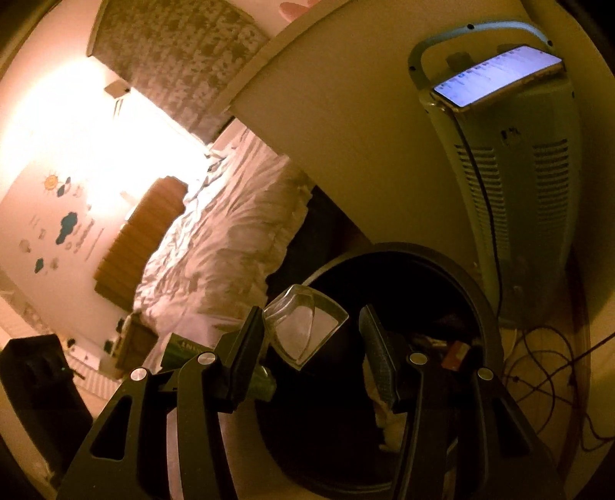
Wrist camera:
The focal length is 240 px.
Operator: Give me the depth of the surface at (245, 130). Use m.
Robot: 1.71
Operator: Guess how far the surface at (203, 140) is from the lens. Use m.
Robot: 1.93
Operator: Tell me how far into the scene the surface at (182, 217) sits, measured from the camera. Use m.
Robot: 2.19
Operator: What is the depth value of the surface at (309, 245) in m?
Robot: 0.84
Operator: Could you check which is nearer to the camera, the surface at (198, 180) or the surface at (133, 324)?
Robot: surface at (133, 324)
